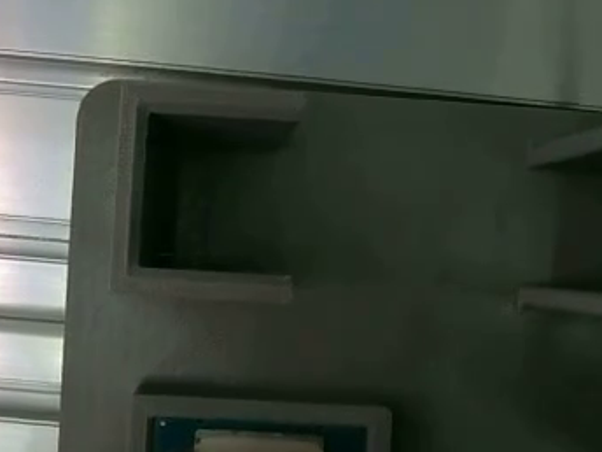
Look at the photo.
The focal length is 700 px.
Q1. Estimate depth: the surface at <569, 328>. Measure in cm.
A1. about 17.5 centimeters

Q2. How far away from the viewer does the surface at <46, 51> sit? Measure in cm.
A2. about 16.3 centimeters

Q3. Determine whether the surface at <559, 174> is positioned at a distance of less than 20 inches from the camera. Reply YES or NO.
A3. YES

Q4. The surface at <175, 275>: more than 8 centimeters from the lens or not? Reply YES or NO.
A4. YES

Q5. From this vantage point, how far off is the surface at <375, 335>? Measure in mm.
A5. about 167 millimeters

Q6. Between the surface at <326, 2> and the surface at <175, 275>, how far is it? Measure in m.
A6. about 0.085 meters

